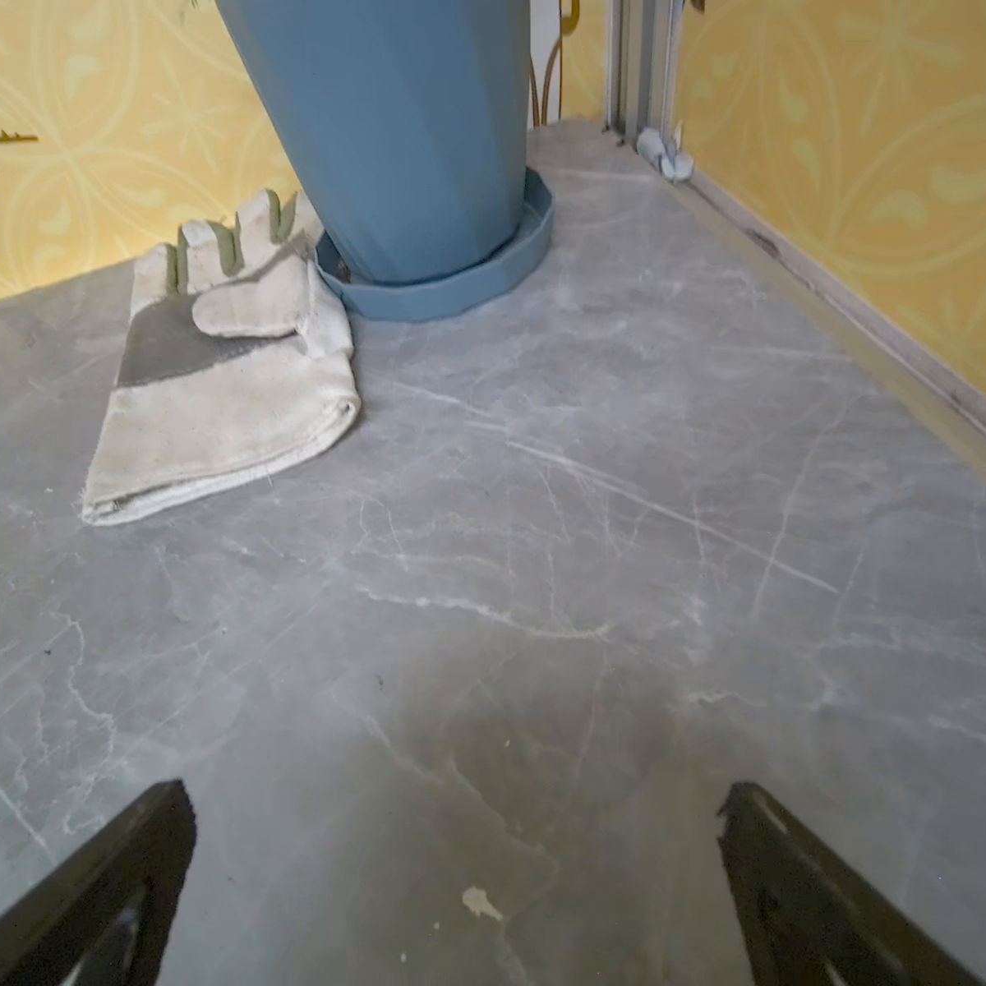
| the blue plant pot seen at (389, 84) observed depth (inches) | 8.7 |
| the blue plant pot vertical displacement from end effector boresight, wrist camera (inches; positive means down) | -5.0 |
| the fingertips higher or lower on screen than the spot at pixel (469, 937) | higher |
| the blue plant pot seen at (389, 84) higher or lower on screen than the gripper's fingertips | higher |
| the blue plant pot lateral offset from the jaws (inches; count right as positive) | -0.9 |
